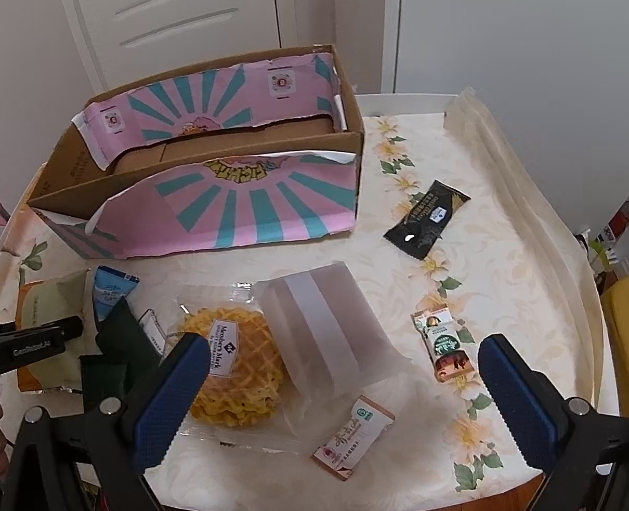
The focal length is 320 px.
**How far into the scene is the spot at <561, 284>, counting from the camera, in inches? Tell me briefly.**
From the viewpoint of this photo, the spot at <561, 284> is 8.2 in away.

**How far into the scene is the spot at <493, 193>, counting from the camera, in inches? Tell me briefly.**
From the viewpoint of this photo, the spot at <493, 193> is 11.3 in away.

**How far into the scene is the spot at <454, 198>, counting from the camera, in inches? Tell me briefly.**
From the viewpoint of this photo, the spot at <454, 198> is 11.0 in away.

